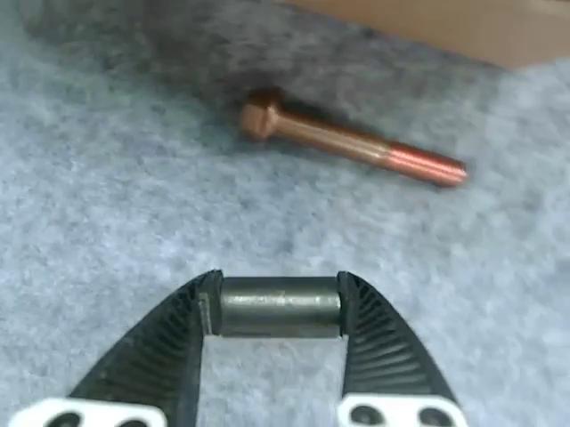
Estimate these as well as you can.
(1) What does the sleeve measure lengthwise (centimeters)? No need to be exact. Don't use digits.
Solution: three centimetres
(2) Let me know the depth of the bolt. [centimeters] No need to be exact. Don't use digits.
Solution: thirteen centimetres
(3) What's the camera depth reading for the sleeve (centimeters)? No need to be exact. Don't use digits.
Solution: eleven centimetres
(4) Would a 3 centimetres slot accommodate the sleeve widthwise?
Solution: yep
